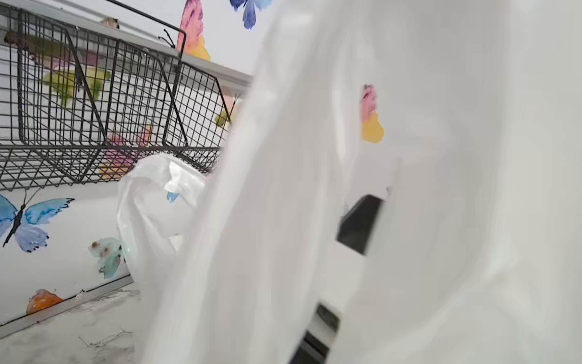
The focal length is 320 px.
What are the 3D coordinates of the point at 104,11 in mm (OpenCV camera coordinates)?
(-239, -200, 417)

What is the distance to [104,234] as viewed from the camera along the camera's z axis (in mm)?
540

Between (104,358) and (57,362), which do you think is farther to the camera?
(104,358)

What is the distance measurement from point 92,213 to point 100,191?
0.126 feet

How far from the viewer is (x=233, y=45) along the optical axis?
2.183 ft

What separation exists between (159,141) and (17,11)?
26.3 cm

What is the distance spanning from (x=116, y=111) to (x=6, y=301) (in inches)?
12.18

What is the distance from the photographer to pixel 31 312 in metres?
0.451

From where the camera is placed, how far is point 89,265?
529 millimetres

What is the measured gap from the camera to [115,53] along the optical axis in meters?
0.419

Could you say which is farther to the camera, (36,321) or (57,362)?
(36,321)

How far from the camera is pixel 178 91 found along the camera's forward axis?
559 mm

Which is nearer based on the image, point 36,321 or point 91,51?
point 91,51

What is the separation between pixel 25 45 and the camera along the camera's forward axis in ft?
1.122

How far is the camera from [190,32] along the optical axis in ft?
1.830

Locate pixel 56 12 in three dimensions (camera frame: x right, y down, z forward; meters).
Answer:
(-0.247, -0.165, 0.339)

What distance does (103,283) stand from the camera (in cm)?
56.7

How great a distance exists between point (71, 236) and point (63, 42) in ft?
0.906

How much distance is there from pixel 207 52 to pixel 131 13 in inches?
6.61

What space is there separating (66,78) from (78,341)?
34.7 centimetres

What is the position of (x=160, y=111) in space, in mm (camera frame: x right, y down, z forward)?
(-219, -108, 537)
